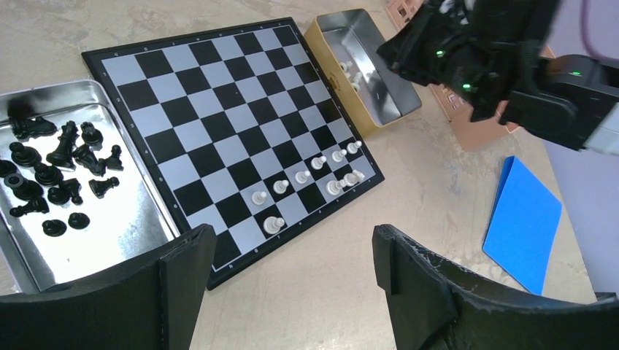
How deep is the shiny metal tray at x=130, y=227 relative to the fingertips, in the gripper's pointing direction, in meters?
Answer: ~0.092 meters
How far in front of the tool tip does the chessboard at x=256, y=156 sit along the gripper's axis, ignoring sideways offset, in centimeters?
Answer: ~19.3 centimeters
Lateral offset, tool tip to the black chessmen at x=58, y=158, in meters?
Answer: left: 0.229 meters
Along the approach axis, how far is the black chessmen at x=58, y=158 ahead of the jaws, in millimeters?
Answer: ~126 millimeters
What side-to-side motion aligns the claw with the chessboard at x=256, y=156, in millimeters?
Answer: left: 61 millimeters
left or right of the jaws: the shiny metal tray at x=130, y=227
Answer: left
